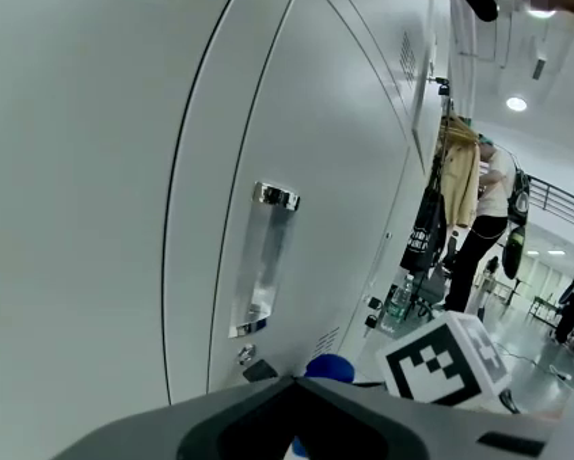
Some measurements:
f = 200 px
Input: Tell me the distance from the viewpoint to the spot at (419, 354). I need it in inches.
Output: 4.1 in
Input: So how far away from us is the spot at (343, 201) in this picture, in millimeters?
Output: 195 mm
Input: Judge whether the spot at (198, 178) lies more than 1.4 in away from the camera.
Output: yes
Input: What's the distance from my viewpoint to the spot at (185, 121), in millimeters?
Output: 79 mm
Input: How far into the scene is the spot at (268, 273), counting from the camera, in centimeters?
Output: 14.1 cm
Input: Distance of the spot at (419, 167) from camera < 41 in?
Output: yes
